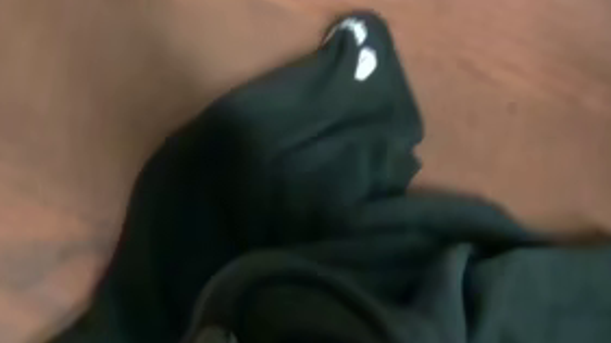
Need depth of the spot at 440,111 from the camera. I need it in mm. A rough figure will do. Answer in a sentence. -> The depth of the spot at 440,111 is 511 mm.
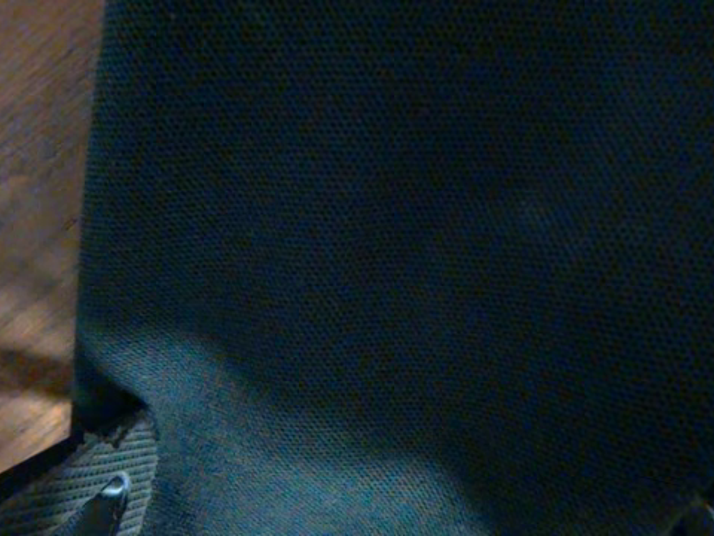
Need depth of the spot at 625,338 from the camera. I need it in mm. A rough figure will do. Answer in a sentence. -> The depth of the spot at 625,338 is 70 mm.
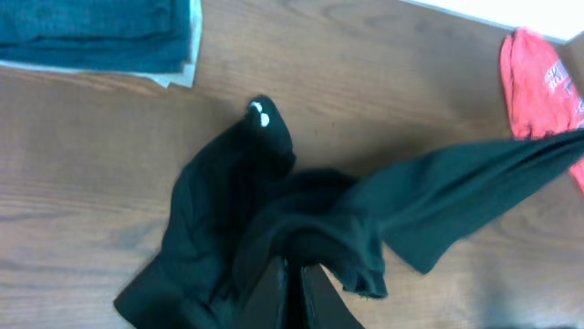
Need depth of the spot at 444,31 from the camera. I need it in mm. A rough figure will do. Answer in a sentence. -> The depth of the spot at 444,31 is 713 mm.
